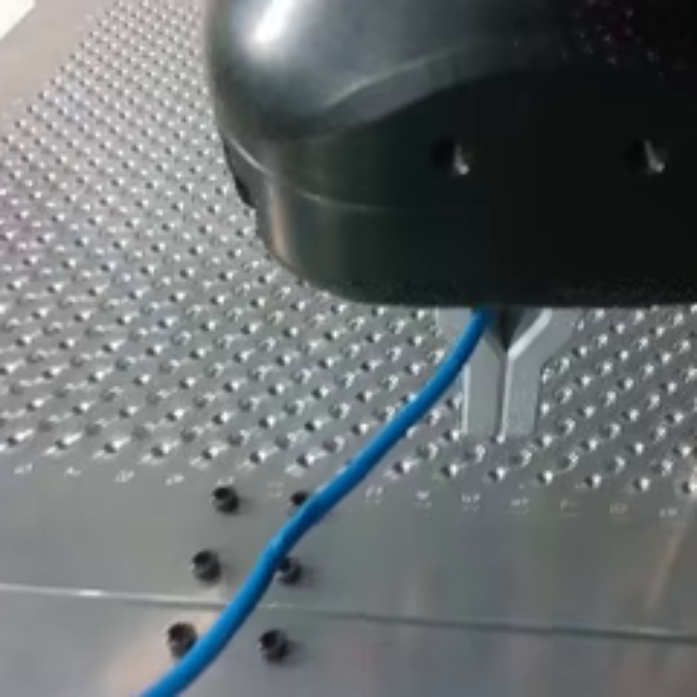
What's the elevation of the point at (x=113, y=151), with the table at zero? It's 0.000 m up.
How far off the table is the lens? The camera is at 0.279 m.
